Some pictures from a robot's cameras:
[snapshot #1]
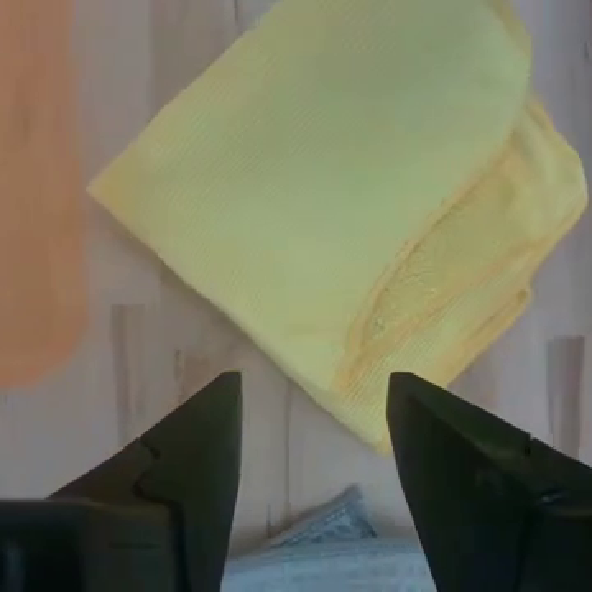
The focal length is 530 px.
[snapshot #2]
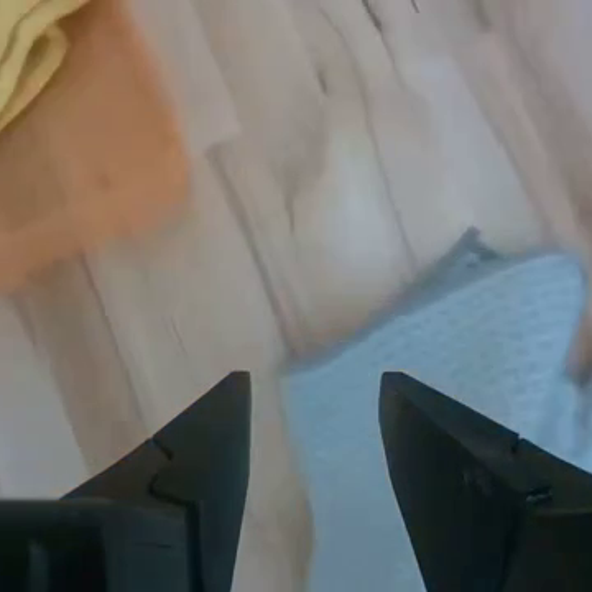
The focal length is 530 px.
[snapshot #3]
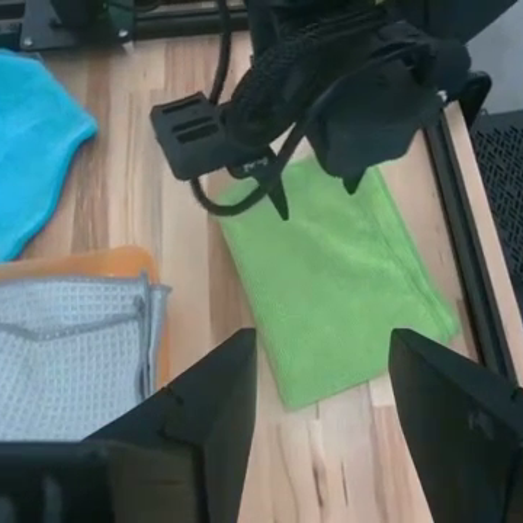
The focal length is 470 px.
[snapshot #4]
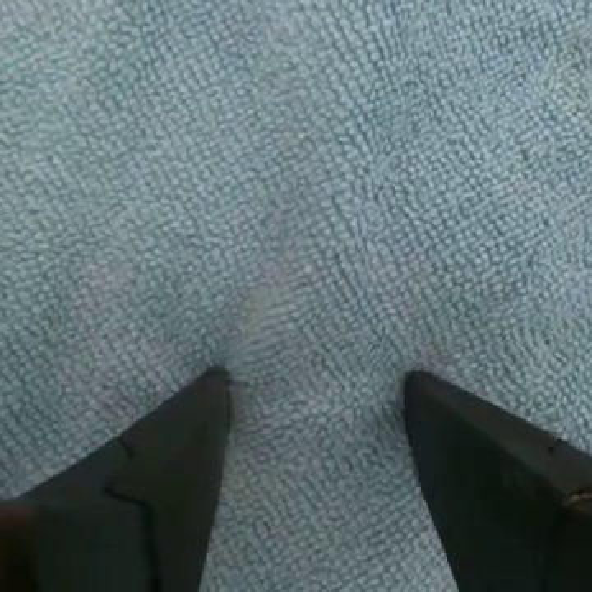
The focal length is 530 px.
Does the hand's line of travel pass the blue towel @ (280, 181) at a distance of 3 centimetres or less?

No

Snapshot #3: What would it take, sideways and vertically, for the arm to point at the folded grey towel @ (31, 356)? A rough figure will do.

Left: 21 centimetres, down: 15 centimetres

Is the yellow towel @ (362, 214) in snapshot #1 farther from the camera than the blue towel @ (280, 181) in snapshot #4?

Yes

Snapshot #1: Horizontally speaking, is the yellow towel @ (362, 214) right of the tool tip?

Yes

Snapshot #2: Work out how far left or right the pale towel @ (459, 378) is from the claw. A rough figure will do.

Right: 7 centimetres

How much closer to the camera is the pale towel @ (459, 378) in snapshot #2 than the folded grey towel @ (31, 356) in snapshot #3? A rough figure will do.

15 centimetres

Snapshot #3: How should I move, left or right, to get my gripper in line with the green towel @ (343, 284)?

Right

